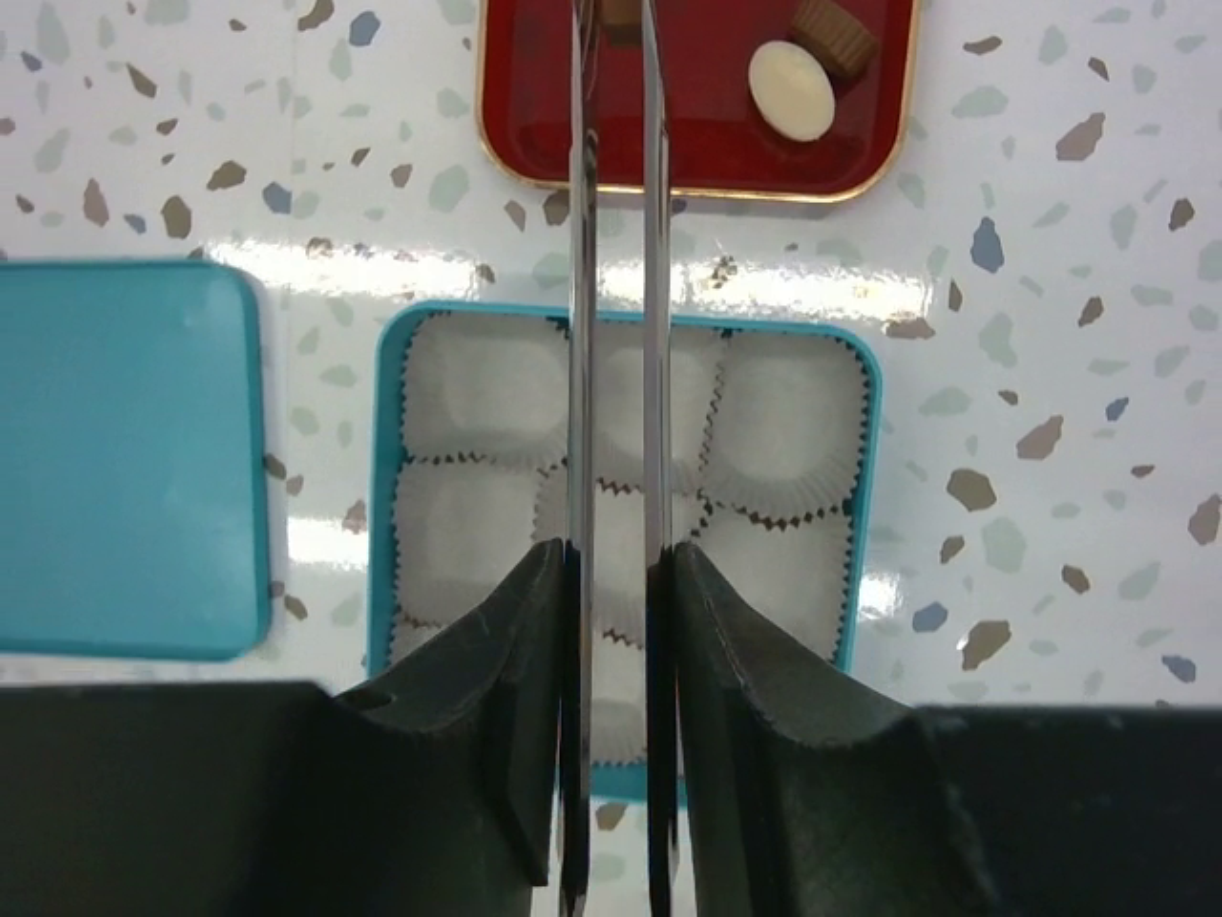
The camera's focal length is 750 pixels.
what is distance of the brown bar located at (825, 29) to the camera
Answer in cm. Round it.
Maybe 28 centimetres.
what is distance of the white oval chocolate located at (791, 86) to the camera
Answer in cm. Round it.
Maybe 28 centimetres.
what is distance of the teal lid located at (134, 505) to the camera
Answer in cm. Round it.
Maybe 35 centimetres.
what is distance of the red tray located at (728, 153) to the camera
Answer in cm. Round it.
Maybe 31 centimetres.
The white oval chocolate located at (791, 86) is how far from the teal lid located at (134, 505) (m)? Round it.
Roughly 0.35 metres.
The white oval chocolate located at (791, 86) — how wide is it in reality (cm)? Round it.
Probably around 3 centimetres.
